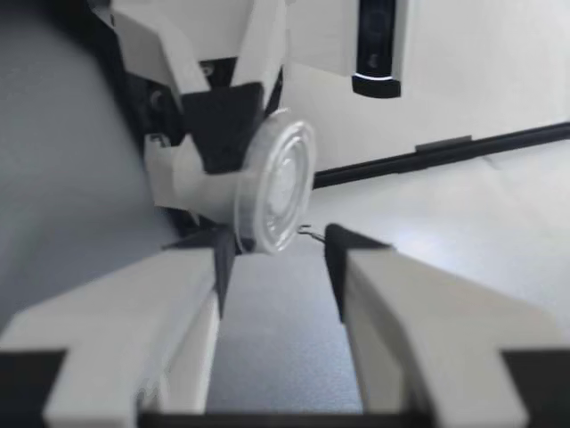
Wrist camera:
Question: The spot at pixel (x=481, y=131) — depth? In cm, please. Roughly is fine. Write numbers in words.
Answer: Seventy-seven centimetres.

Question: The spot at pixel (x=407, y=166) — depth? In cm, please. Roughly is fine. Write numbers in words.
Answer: Seventy-seven centimetres.

